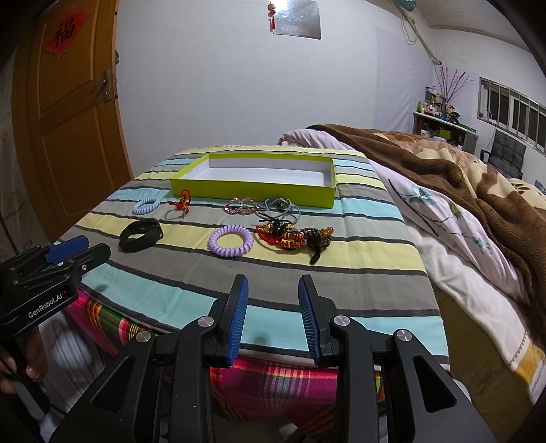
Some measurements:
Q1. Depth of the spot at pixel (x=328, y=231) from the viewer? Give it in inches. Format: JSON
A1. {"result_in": 9}

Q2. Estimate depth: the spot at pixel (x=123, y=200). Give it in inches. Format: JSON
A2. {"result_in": 14}

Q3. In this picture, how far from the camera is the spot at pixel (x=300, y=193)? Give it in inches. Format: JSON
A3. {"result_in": 12}

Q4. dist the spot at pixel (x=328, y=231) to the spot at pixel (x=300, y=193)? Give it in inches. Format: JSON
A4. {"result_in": 4}

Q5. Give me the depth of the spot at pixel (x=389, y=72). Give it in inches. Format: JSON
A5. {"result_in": 54}

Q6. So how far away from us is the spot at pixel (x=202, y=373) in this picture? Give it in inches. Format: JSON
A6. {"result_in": 2}

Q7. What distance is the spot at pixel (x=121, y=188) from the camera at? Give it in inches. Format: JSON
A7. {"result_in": 16}

